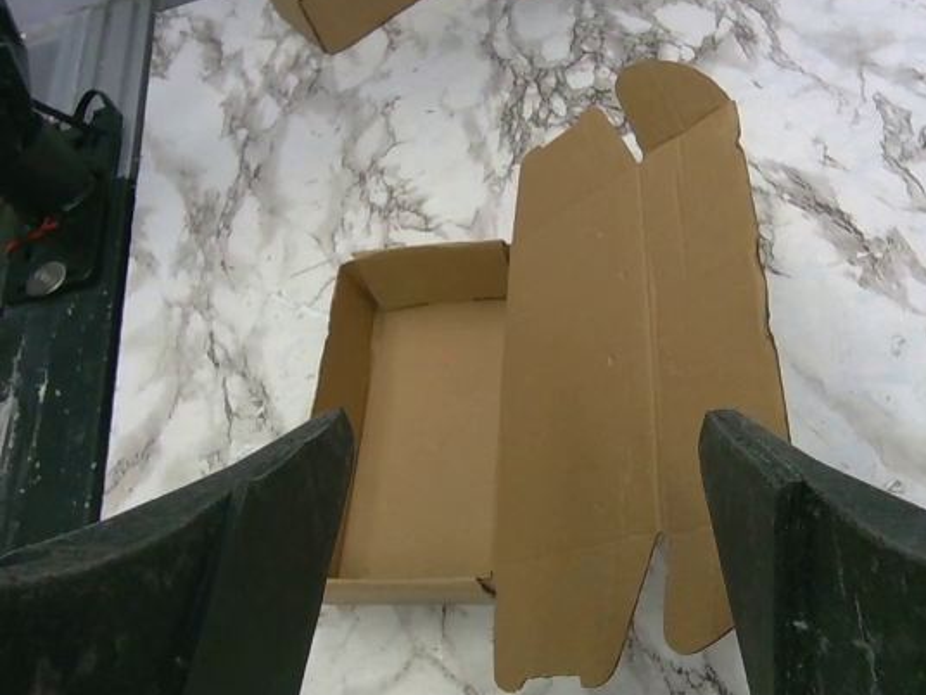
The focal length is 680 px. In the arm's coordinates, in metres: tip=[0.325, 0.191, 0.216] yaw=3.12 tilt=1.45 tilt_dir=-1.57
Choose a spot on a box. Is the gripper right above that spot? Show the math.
Box: at (527, 386)
Where the gripper would land: (581, 556)
Gap right in the picture: about -0.024 m
Gap up in the picture: about 0.084 m
Picture right, in the arm's axes = (cos(yaw), sin(yaw)) = (cos(3.12), sin(3.12)) = (-1.000, 0.022)
Picture up, in the arm's axes = (-sin(yaw), cos(yaw)) = (-0.022, -1.000)
Move = gap right * picture right + gap up * picture up = -0.024 * (-1.000, 0.022) + 0.084 * (-0.022, -1.000) = (0.022, -0.085) m
New position = tip + move = (0.325, 0.191) + (0.022, -0.085) = (0.347, 0.106) m
Distance to move = sqrt(0.022^2 + (-0.085)^2) = 0.088 m
Lined up (within 0.02 m)? 0.088 >= 0.02, so no
